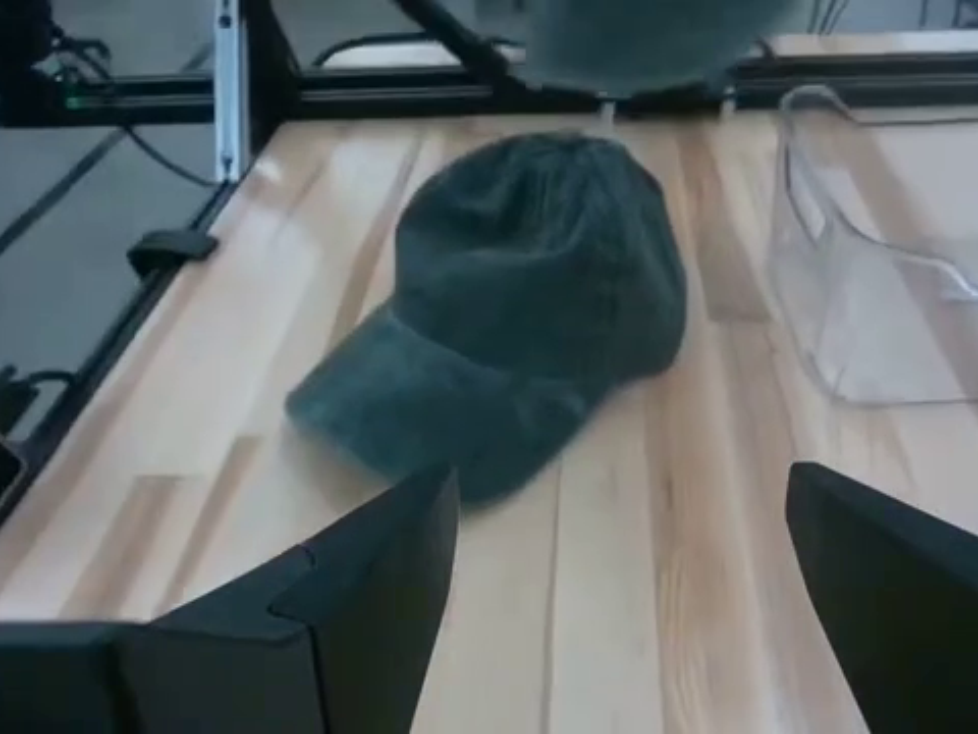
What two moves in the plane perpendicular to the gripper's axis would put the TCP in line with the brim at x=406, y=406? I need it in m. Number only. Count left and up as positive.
+0.08, -0.07
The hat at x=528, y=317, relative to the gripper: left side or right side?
left
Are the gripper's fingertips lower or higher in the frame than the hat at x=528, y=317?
lower
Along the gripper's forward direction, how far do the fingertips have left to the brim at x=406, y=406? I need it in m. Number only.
0.20
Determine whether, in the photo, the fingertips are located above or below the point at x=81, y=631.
above
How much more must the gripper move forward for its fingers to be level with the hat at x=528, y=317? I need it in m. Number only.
0.23
